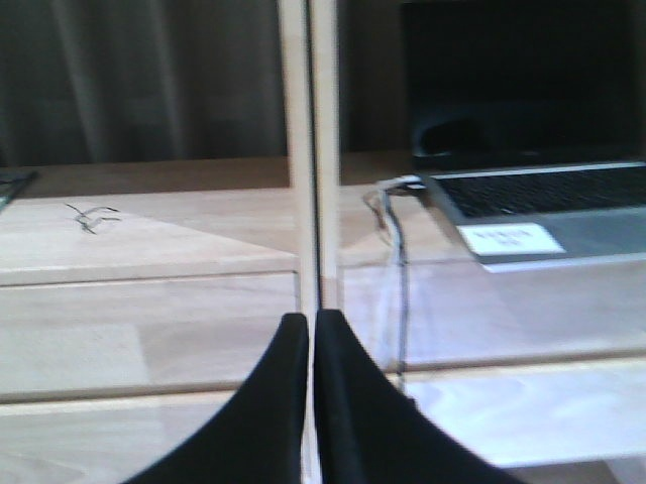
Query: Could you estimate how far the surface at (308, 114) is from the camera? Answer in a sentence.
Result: The camera sees the surface at (308, 114) at a depth of 427 mm.
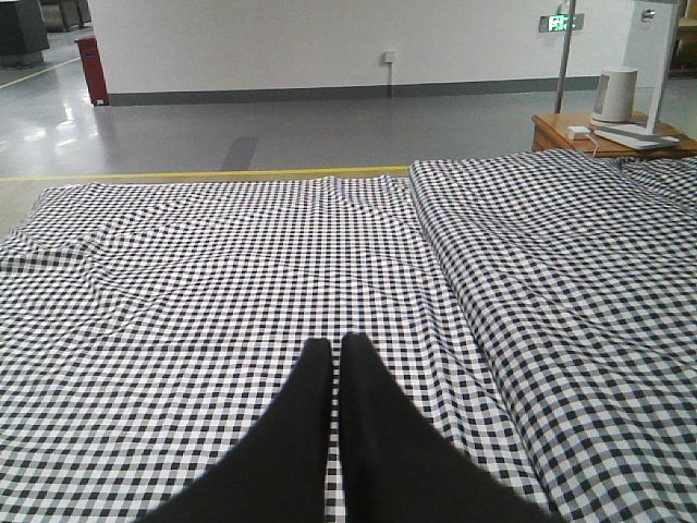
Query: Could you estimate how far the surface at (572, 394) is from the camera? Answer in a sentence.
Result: The camera sees the surface at (572, 394) at a depth of 625 mm.
